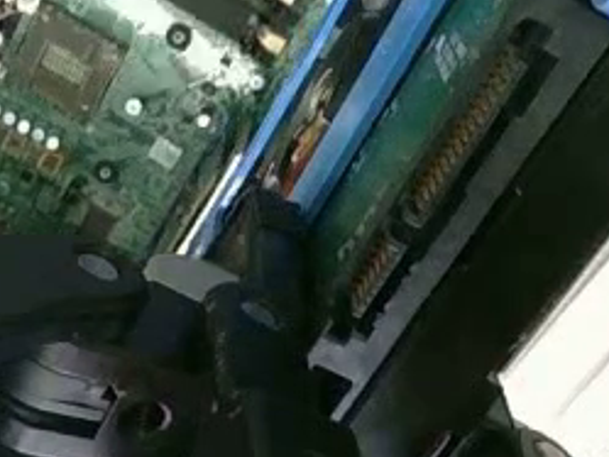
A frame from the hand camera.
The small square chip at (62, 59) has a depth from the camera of 0.43 m.
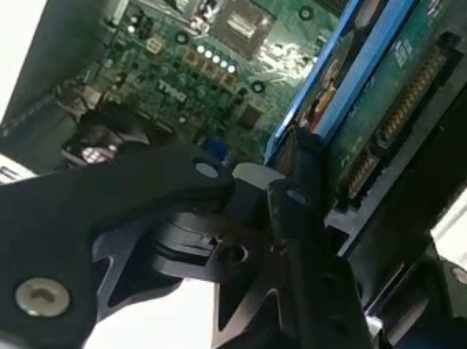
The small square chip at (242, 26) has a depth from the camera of 0.44 m.
